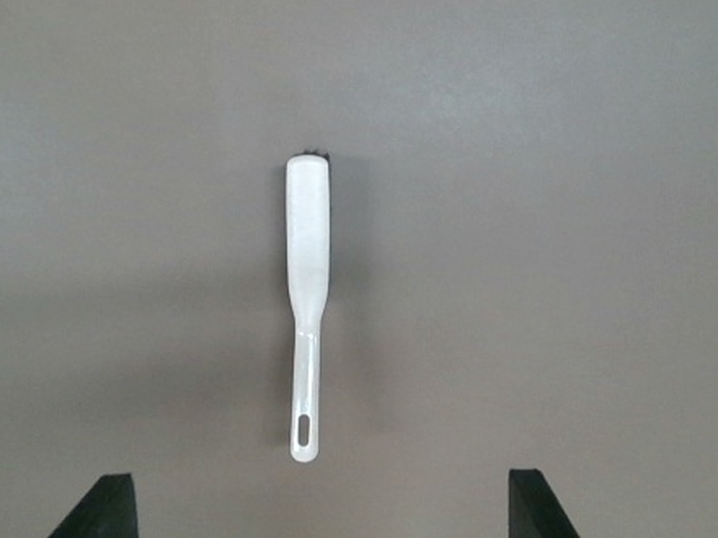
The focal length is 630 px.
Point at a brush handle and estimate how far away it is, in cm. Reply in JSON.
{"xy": [307, 339], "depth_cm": 58.0}
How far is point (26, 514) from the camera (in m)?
0.658
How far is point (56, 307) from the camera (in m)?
0.627
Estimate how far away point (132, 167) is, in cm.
60.6
